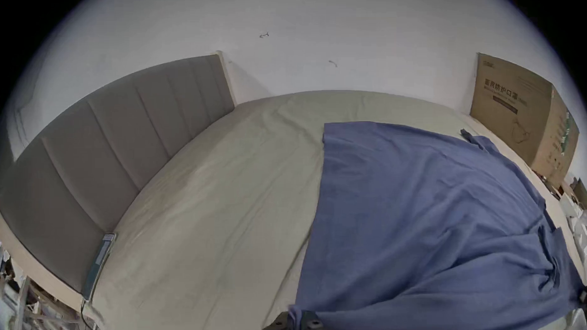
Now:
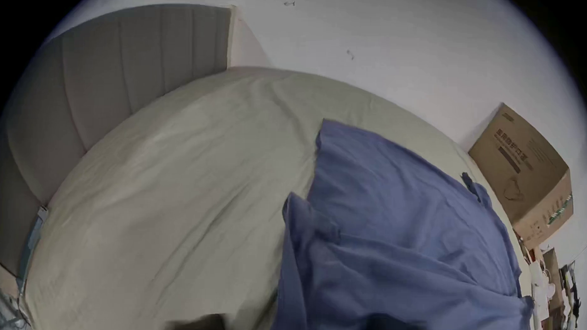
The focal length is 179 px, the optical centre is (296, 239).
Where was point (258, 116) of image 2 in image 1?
[275, 136]
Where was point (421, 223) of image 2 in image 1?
[418, 173]
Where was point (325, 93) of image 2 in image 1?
[323, 104]
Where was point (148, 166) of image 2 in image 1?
[205, 184]
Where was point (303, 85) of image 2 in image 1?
[304, 102]
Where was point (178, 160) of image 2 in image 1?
[227, 175]
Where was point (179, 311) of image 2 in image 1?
[247, 253]
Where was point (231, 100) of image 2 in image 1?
[251, 130]
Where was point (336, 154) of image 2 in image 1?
[339, 145]
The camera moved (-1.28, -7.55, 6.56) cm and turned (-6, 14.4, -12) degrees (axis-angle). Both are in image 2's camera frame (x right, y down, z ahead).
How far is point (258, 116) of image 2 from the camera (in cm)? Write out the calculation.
Same point in image 1: (275, 136)
Lens distortion: too large to triangulate
Depth ≈ 26.0 cm
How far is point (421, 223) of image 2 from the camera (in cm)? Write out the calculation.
Same point in image 1: (418, 173)
Lens distortion: too large to triangulate
Depth ≈ 20.2 cm
